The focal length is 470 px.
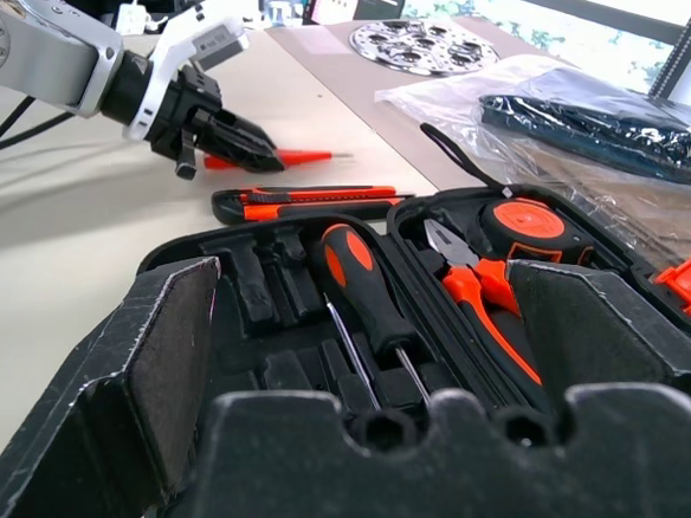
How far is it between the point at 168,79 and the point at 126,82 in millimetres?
27

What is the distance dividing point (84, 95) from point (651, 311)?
31.9cm

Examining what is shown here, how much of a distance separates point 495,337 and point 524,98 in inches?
11.38

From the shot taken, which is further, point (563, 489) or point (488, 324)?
point (488, 324)

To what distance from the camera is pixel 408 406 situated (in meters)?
0.210

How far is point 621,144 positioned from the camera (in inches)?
15.33

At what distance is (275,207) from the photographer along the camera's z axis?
0.319m

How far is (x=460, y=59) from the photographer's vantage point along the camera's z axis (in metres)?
0.618

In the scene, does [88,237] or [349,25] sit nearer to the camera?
[88,237]

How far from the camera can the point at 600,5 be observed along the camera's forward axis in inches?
32.83

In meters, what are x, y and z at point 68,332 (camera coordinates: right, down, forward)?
(-0.148, 0.039, 0.245)

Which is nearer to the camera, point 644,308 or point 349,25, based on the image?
point 644,308

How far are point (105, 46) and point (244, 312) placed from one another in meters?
0.184

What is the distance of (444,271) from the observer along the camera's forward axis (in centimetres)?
28.2

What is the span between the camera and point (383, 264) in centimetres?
27.4

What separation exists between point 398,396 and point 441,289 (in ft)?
0.225

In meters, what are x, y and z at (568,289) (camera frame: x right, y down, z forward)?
(0.038, 0.005, 0.080)

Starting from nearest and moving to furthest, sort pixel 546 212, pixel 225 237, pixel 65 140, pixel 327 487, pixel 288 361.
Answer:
pixel 327 487
pixel 288 361
pixel 225 237
pixel 546 212
pixel 65 140

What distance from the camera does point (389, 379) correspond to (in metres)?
0.216

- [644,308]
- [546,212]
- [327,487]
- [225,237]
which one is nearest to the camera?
[327,487]

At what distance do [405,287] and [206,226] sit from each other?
0.492 ft

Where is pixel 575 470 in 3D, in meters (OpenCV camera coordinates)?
(0.022, 0.020, 0.044)

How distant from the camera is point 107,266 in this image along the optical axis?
0.285 m
